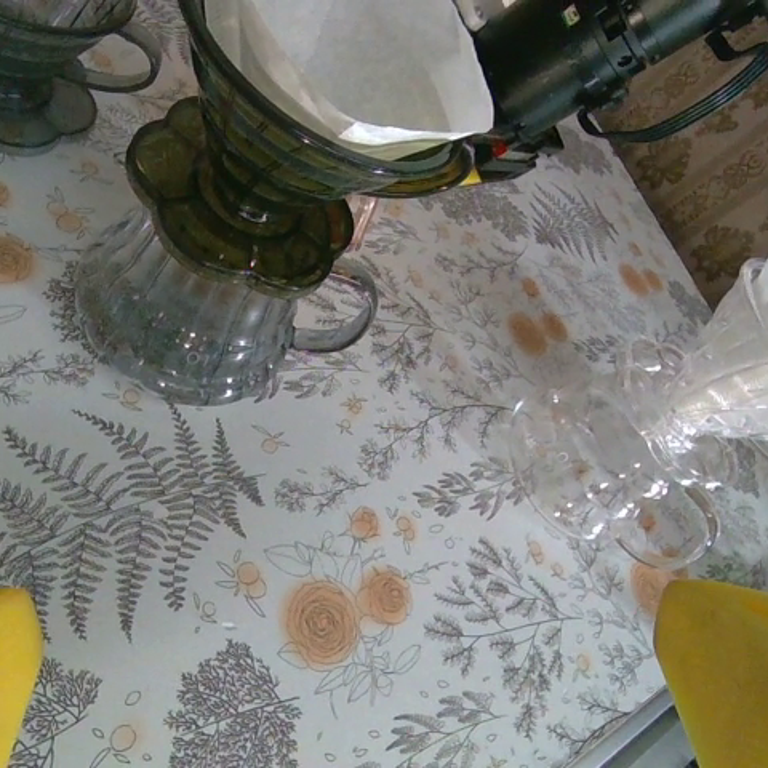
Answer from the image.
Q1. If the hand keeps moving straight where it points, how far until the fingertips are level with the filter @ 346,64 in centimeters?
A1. 19.5

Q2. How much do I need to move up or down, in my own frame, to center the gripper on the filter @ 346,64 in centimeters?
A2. up: 7.9

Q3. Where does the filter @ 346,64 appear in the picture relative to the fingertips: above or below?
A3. above

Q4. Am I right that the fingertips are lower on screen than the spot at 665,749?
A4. no

